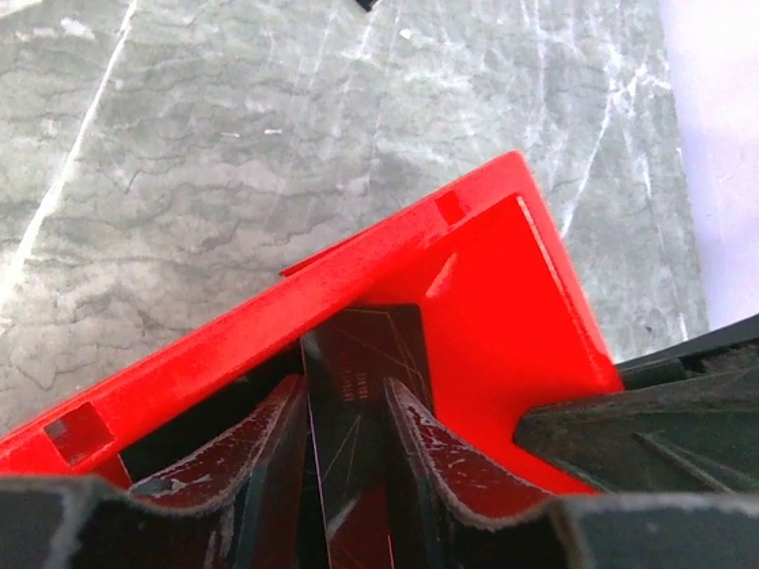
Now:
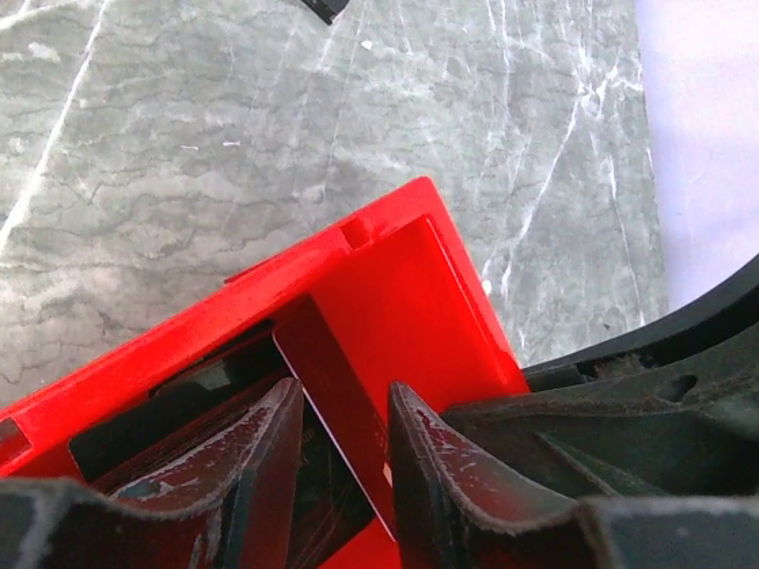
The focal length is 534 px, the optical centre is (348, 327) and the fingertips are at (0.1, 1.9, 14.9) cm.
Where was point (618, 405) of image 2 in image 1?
[756, 398]
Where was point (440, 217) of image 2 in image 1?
[532, 197]
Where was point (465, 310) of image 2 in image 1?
[558, 301]
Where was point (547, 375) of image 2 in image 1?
[644, 371]
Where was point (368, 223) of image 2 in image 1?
[460, 199]
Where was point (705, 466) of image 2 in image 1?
out of view
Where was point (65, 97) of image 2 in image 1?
[100, 77]
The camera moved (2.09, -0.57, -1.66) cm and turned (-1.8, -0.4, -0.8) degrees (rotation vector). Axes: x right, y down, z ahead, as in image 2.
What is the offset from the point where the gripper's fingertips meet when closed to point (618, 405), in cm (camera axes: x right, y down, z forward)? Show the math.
In image 1: (756, 398)
Lens distortion: small
Without the rotation = (756, 398) rotated by (1.8, 0.4, 0.8) degrees = (759, 387)
Disparity in x = 759 - 618 = 141 px
Pixels from centre = 759 - 348 = 411 px
Depth = (focal length * move right - pixels from centre * move ahead) / disparity = (534 * 2.09 - 411 * (-1.66)) / 141 = (1116.06 - (-682.26)) / 141 = 1798.32 / 141 = 12.8 cm
Right of the camera = (x - centre x) * depth / focal length = (618 - 348) * 12.8 / 534 = 6.5 cm
Down from the camera = (y - centre y) * depth / focal length = (405 - 327) * 12.8 / 534 = 1.9 cm
Offset = (right, down, depth) - fingertips = (6.5, 1.9, 12.8) - (0.1, 1.9, 14.9) = (6.4, 0.0, -2.1) cm
Between the fingers? no
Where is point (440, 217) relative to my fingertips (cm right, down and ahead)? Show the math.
In image 1: (532, 197)
Lens distortion: small
Without the rotation = (532, 197) rotated by (1.8, 0.4, 0.8) degrees = (540, 181)
Disparity in x = 540 - 440 = 100 px
Pixels from centre = 540 - 348 = 192 px
Depth = (focal length * move right - pixels from centre * move ahead) / disparity = (534 * 2.09 - 192 * (-1.66)) / 100 = (1116.06 - (-318.72)) / 100 = 1434.78 / 100 = 14.3 cm
Right of the camera = (x - centre x) * depth / focal length = (440 - 348) * 14.3 / 534 = 2.5 cm
Down from the camera = (y - centre y) * depth / focal length = (217 - 327) * 14.3 / 534 = -2.9 cm
Offset = (right, down, depth) - fingertips = (2.5, -2.9, 14.3) - (0.1, 1.9, 14.9) = (2.4, -4.8, -0.6) cm
Between the fingers? no
